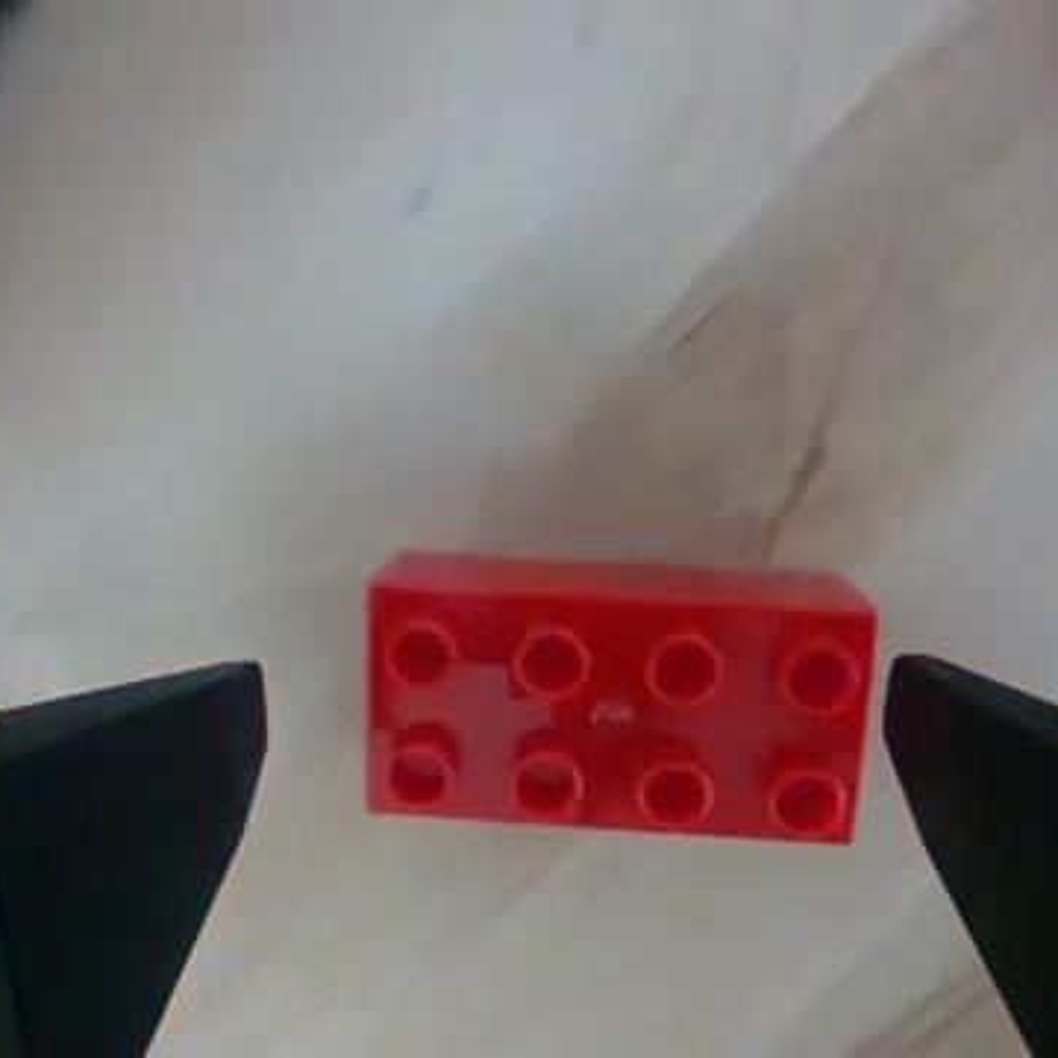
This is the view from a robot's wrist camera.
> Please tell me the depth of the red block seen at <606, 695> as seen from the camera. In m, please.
around 0.112 m
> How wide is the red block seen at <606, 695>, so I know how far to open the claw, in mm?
around 32 mm
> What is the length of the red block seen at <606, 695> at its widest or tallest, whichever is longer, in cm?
around 5.8 cm
